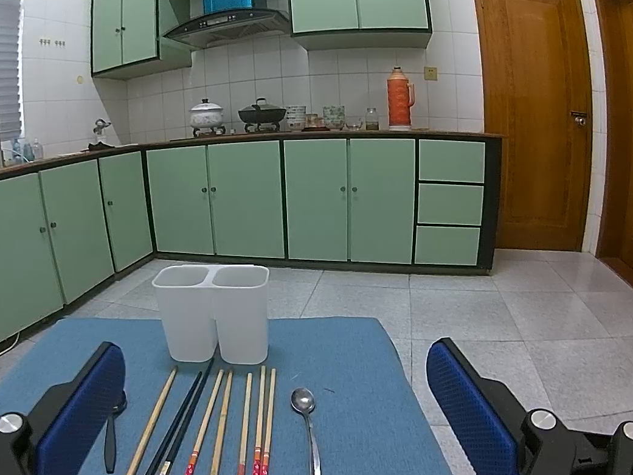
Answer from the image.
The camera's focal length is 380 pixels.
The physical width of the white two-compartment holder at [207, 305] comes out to 140 mm.
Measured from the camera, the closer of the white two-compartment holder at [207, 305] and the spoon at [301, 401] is the spoon.
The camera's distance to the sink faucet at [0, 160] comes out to 1592 mm.
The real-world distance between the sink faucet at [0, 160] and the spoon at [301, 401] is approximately 2018 mm.
